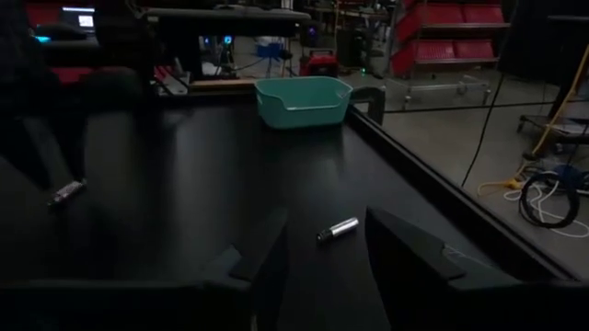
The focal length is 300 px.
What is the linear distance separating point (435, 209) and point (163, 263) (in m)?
0.274

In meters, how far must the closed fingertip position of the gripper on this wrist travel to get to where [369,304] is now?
0.143

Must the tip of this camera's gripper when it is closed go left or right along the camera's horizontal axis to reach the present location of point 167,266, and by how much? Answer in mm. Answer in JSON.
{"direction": "left", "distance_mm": 115}

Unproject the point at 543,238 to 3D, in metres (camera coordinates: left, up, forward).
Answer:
(-1.246, -0.361, 1.501)

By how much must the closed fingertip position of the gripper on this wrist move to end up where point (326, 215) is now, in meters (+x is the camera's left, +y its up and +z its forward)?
(-0.019, -0.031, 0.197)

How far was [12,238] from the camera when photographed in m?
0.258

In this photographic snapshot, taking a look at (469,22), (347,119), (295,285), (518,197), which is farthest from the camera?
(469,22)

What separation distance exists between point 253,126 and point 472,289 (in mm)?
467

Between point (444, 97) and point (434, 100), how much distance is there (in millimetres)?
142

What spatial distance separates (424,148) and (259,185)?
2183 millimetres

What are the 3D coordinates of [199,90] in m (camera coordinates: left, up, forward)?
(0.202, 0.159, 0.616)

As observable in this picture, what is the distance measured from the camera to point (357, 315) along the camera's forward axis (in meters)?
0.210

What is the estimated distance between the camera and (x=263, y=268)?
0.064m

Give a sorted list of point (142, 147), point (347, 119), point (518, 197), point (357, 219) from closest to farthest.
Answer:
point (357, 219) → point (142, 147) → point (347, 119) → point (518, 197)

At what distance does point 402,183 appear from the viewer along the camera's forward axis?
36.7 centimetres

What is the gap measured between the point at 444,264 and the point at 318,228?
228 mm

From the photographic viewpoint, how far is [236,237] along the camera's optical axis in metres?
0.272

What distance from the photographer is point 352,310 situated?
21.4 centimetres

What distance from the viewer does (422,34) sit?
116.42 inches

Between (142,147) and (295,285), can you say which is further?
(142,147)

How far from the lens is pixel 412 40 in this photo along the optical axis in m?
2.993

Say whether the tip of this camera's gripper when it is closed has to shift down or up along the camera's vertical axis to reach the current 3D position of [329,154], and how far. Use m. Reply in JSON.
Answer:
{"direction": "up", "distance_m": 0.036}

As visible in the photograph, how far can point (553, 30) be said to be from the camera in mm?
2900

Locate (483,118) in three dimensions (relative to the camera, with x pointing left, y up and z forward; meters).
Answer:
(-1.846, 0.488, 2.945)

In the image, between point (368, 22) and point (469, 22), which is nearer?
point (469, 22)

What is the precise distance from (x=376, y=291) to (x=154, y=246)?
0.619 ft
